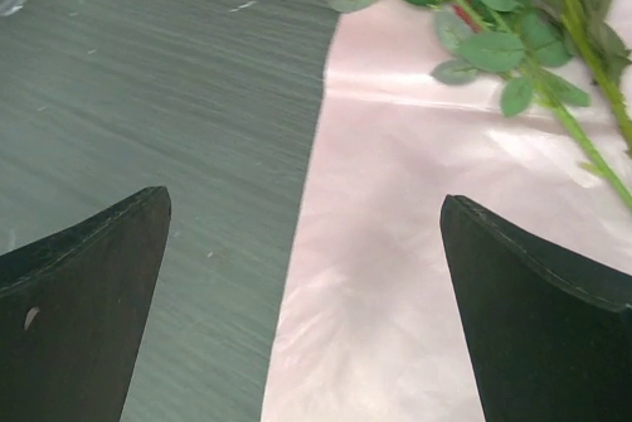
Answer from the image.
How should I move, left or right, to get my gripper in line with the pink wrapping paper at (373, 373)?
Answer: right
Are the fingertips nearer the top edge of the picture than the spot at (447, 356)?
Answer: yes
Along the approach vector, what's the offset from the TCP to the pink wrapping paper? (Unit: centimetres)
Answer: approx. 0.8 centimeters
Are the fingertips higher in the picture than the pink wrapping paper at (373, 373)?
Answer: yes
